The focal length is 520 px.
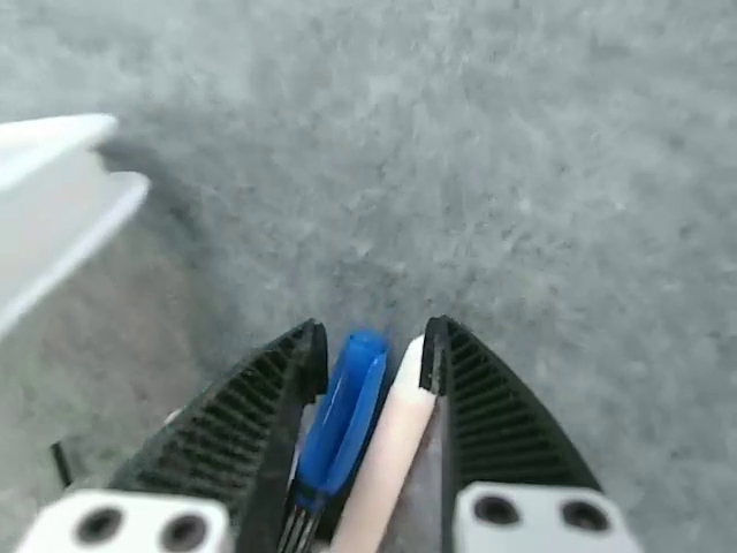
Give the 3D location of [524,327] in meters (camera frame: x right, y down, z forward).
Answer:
(0.041, 0.015, 0.131)

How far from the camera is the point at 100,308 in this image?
0.470 feet

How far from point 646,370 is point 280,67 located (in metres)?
0.117

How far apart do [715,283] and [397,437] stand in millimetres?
85

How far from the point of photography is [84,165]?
0.112m

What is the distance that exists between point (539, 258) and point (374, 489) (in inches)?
2.81

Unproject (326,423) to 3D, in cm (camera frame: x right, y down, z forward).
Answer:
(-0.9, 3.9, 13.2)

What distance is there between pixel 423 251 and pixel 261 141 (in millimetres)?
49

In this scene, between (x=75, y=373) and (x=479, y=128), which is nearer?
(x=479, y=128)

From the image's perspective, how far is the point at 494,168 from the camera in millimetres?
127

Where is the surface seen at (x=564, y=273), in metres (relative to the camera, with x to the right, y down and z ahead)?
(0.050, 0.001, 0.129)

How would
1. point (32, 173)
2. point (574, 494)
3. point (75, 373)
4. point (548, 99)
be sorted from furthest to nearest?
1. point (75, 373)
2. point (548, 99)
3. point (32, 173)
4. point (574, 494)

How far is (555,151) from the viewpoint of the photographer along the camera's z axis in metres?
0.125

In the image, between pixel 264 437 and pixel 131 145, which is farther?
pixel 131 145

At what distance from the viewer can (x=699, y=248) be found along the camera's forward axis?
0.408 feet

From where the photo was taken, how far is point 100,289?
0.467 ft

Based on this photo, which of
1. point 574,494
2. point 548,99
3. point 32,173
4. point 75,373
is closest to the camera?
point 574,494

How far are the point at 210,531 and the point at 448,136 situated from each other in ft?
0.319

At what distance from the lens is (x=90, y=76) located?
135 mm

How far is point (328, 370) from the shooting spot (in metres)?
0.138

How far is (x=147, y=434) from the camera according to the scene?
5.78 inches

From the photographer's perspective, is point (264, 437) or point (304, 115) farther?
point (304, 115)

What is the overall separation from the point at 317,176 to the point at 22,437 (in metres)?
0.114
